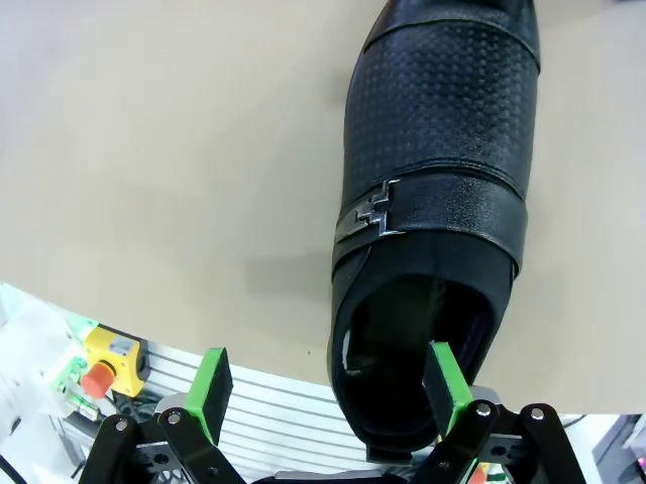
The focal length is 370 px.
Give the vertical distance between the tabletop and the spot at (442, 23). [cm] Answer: About 3.8 cm
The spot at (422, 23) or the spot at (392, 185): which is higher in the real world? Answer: The spot at (392, 185)
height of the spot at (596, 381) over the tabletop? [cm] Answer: About 0.0 cm
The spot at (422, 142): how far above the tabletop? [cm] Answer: About 6.3 cm
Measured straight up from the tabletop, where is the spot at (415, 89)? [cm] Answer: About 4.9 cm
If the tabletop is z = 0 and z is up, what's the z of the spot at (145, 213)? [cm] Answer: About 0.0 cm
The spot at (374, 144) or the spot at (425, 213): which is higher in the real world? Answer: The spot at (425, 213)
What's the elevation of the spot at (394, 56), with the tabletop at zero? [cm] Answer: About 3.6 cm
